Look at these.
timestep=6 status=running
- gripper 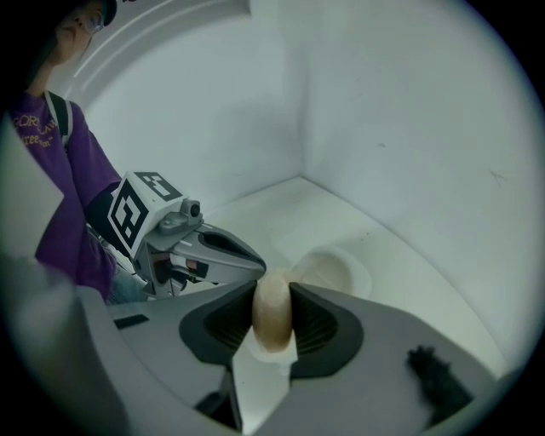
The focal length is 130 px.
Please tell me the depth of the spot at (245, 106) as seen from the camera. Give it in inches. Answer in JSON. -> {"result_in": 14.9}
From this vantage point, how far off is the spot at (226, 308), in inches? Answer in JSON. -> {"result_in": 2.4}
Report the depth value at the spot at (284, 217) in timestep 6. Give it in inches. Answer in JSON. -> {"result_in": 13.7}
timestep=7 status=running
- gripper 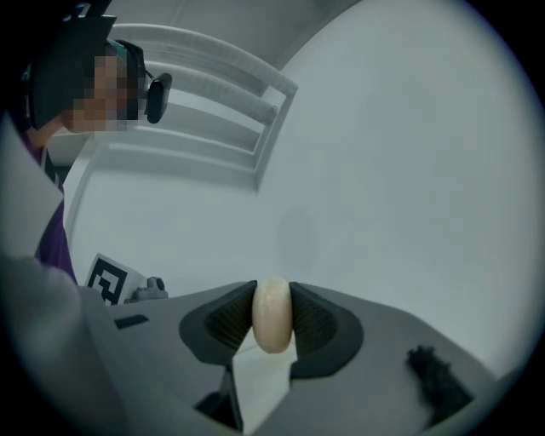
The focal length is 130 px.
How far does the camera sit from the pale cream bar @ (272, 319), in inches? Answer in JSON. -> {"result_in": 3.1}
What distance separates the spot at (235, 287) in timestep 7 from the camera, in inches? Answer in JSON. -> {"result_in": 3.5}
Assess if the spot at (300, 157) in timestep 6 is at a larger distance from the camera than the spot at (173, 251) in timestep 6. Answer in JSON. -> {"result": true}
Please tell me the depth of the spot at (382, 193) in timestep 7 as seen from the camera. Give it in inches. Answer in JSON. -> {"result_in": 10.6}
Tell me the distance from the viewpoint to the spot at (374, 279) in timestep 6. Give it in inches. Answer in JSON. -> {"result_in": 6.2}
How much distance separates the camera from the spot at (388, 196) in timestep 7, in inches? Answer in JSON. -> {"result_in": 10.2}
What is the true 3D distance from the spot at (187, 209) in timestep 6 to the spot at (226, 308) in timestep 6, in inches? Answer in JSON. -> {"result_in": 4.7}
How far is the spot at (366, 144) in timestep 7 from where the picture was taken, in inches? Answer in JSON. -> {"result_in": 11.9}
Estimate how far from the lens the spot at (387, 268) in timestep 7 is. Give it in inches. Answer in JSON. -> {"result_in": 9.5}
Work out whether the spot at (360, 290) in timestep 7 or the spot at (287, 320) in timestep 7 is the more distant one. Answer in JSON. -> {"result": "spot at (360, 290) in timestep 7"}
